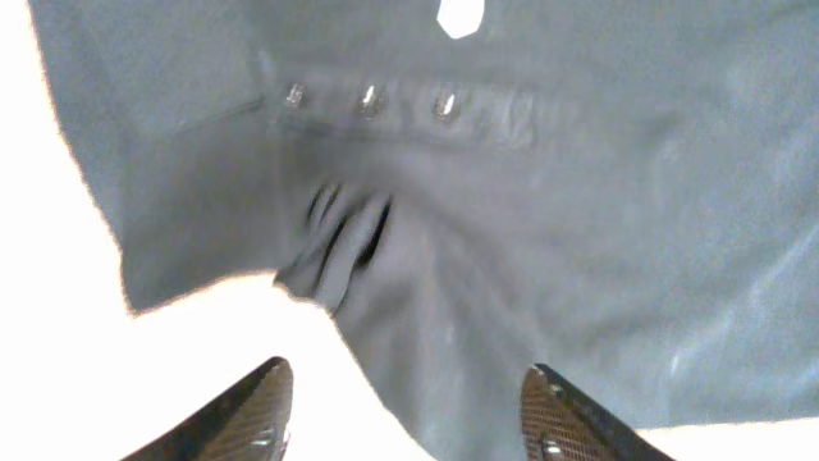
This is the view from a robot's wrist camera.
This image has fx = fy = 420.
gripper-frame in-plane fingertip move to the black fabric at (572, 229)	9 centimeters to the right and 3 centimeters down
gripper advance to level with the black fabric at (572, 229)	15 centimeters
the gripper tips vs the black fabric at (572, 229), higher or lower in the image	lower
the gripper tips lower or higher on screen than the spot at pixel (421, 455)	higher
